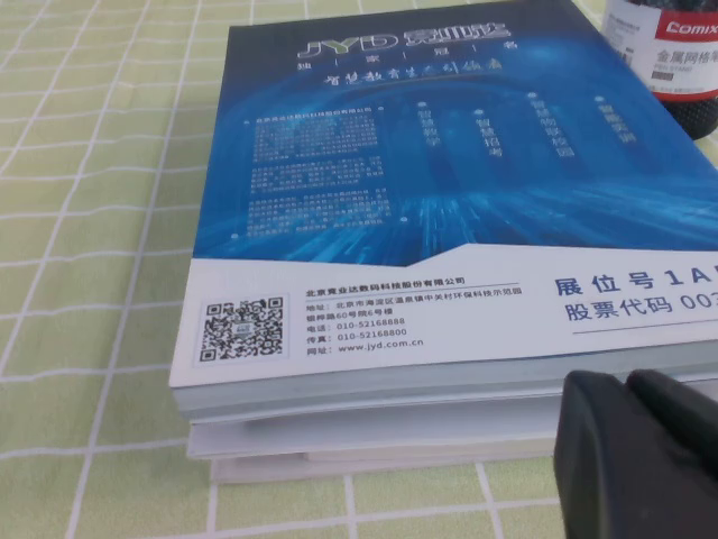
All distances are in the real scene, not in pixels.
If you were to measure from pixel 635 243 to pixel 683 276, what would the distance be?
2.1 cm

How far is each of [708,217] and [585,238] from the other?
0.156ft

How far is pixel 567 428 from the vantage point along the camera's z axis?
113 millimetres

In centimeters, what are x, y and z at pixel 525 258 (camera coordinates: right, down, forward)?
(6.2, -0.7, 24.2)

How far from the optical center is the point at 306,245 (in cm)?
25.6

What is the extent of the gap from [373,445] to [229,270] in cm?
8.1

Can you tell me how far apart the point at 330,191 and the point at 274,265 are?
50mm

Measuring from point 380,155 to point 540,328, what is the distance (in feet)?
0.39

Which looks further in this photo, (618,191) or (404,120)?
(404,120)

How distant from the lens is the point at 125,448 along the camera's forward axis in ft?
0.86

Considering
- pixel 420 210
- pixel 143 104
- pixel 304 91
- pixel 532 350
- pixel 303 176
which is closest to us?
pixel 532 350

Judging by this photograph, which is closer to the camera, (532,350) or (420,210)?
(532,350)

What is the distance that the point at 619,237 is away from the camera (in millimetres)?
248

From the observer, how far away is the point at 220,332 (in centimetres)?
22.4

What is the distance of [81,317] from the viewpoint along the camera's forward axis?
0.32m

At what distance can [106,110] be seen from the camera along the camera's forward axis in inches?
18.61

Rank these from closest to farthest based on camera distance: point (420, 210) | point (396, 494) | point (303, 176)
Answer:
point (396, 494) < point (420, 210) < point (303, 176)

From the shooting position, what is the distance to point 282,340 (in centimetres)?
22.0

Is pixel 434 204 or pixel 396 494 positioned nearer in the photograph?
pixel 396 494

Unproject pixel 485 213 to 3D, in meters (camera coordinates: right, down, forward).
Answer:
(0.051, -0.025, 0.263)

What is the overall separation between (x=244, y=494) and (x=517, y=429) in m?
0.10

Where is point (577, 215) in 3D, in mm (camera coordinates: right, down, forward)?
(85, -24, 259)

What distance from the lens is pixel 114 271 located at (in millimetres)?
341
